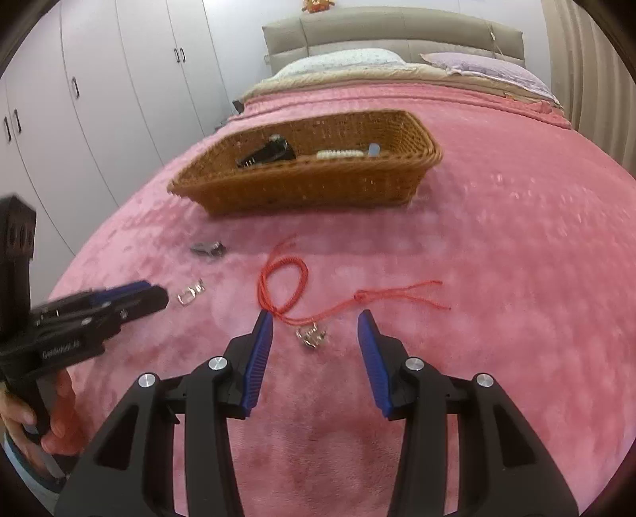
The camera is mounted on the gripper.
[INFO] camera range to the surface at (243, 403) (cm): 6.4
[INFO] camera range to the surface at (287, 265) (cm): 19.3
[INFO] camera range to the surface at (434, 113) (cm): 50.6
[INFO] camera range to the surface at (174, 72) (cm): 105.8
[INFO] camera range to the surface at (418, 249) (cm): 18.0
[INFO] camera range to the surface at (121, 371) (cm): 13.6
